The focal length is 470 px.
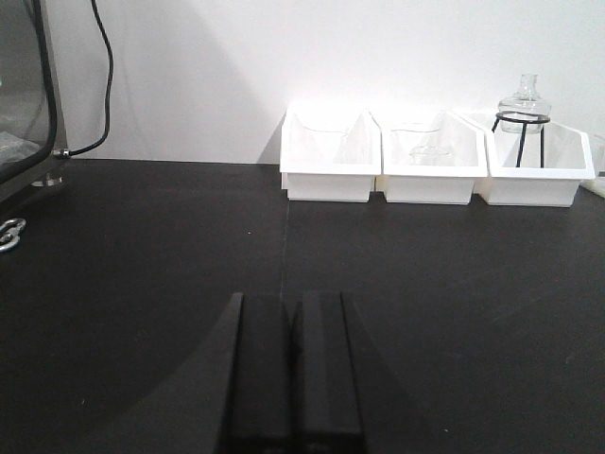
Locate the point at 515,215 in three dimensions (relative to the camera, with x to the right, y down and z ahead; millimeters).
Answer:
(330, 16, 702)

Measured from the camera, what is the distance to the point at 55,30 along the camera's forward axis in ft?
2.806

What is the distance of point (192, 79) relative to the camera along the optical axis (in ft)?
2.897

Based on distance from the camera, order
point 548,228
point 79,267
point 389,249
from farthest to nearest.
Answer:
point 548,228 > point 389,249 > point 79,267

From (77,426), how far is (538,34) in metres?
0.894

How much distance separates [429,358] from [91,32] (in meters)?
0.797

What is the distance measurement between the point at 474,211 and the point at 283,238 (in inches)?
11.98

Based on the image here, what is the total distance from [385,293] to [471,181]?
30.8 cm

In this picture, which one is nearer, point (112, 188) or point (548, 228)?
point (548, 228)

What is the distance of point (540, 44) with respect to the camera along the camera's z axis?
2.760 ft

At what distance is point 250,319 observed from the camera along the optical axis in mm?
104

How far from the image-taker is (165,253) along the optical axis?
0.567 m

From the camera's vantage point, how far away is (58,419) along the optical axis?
329mm

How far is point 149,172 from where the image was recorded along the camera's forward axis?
0.864m

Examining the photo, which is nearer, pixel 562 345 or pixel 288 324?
pixel 288 324

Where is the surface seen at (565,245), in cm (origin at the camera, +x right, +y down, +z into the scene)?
(35.0, 5.3, 61.0)

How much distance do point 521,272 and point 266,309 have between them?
0.511m

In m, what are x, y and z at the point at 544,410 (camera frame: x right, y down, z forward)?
(0.183, 0.151, 0.346)

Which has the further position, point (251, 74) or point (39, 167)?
point (251, 74)

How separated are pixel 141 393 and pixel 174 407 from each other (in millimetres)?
315

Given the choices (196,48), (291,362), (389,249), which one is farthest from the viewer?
(196,48)

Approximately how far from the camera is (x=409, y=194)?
72.9 centimetres

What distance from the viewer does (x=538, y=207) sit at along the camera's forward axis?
2.404 feet
